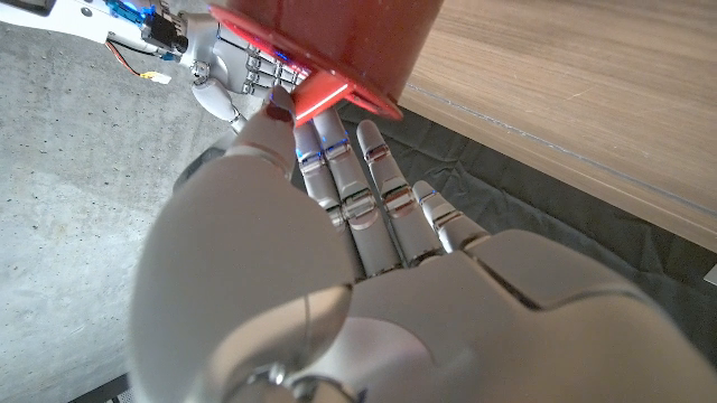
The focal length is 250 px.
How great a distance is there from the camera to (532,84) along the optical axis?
20.4 cm

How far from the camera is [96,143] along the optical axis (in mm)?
725

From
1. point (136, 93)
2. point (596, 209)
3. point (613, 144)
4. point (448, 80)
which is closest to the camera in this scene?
point (613, 144)

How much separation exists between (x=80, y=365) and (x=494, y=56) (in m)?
1.67

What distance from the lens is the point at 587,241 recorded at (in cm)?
52.3

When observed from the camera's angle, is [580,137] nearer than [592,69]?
No

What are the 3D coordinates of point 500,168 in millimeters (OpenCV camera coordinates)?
(350, -87, 592)

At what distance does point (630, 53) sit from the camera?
0.12 m

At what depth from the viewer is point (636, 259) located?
1.606ft

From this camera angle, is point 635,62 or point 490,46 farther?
point 490,46

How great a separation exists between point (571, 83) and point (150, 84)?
99.4 cm

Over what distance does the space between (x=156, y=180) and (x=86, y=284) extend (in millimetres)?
423

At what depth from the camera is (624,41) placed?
0.12 meters

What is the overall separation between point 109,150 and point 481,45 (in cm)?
101.2

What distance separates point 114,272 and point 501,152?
1359 millimetres

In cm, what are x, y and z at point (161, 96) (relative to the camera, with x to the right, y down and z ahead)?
(-60.7, -32.5, 79.2)

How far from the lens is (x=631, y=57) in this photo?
0.13 m

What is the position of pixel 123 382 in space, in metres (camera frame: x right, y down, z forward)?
(-1.136, 0.794, 1.235)

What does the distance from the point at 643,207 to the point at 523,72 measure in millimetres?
403

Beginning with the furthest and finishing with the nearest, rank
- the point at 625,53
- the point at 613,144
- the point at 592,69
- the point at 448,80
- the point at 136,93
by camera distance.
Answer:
the point at 136,93
the point at 448,80
the point at 613,144
the point at 592,69
the point at 625,53

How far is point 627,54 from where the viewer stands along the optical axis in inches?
4.95

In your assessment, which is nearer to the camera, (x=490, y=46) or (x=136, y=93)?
(x=490, y=46)

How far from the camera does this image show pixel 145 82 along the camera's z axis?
2.425ft
